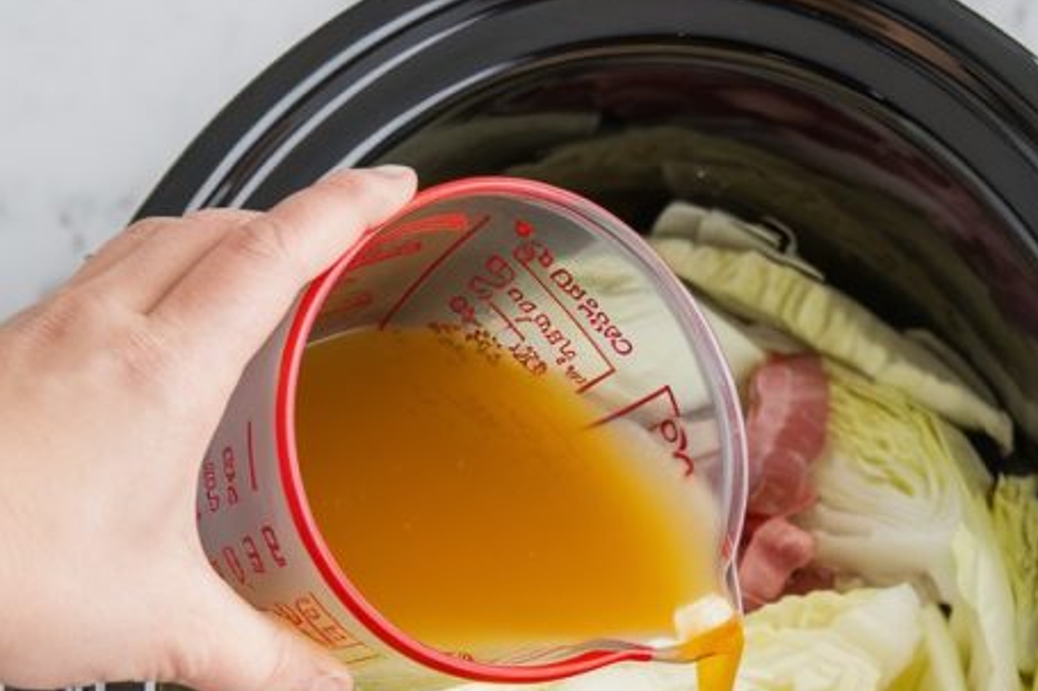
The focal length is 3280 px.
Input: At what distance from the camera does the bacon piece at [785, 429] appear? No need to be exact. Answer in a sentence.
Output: From the lens, the bacon piece at [785, 429] is about 83 cm away.
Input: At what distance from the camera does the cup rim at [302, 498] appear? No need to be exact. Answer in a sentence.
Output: From the lens, the cup rim at [302, 498] is about 67 cm away.
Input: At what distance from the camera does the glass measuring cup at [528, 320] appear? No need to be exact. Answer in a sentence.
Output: From the lens, the glass measuring cup at [528, 320] is about 73 cm away.
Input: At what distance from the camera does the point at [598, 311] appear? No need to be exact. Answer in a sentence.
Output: From the lens, the point at [598, 311] is about 73 cm away.
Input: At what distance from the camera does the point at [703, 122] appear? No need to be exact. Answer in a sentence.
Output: From the lens, the point at [703, 122] is about 79 cm away.
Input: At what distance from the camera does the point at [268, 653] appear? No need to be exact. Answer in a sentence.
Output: From the lens, the point at [268, 653] is about 69 cm away.
